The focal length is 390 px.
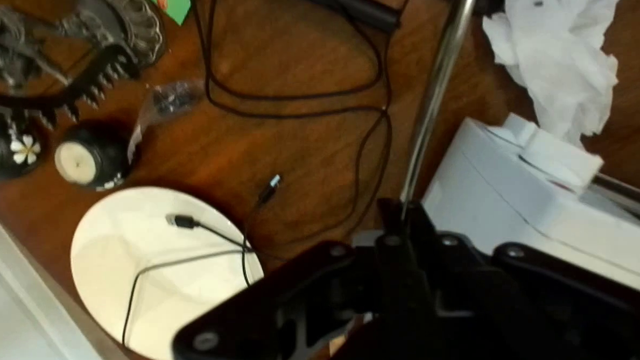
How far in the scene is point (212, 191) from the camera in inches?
16.64

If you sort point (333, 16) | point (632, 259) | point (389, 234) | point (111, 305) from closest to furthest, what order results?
point (389, 234), point (632, 259), point (333, 16), point (111, 305)

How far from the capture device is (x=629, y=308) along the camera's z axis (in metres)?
0.10

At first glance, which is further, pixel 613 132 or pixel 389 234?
pixel 613 132

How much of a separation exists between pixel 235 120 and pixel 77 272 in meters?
0.26

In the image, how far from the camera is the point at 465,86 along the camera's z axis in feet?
1.17

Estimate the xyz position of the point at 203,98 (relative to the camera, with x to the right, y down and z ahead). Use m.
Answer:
(-0.114, -0.080, 0.390)

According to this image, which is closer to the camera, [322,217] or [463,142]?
[463,142]

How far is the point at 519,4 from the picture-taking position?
0.981 ft

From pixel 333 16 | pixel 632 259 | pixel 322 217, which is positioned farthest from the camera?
pixel 322 217

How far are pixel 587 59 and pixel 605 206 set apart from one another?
154 mm

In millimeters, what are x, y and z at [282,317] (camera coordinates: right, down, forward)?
(-9, 33, 95)

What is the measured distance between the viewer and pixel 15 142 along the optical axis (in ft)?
1.22

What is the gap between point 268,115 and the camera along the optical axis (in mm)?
388

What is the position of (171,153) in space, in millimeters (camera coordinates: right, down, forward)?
(-155, -28, 414)

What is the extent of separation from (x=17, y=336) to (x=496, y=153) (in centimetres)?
164.0

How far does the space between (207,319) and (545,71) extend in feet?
1.04

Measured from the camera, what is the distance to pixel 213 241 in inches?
16.78

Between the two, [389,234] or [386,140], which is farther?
[386,140]

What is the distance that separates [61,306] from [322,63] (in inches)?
61.08

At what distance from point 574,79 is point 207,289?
16.17 inches

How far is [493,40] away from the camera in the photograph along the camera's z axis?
31.6 centimetres

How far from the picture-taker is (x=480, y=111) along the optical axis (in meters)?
0.36
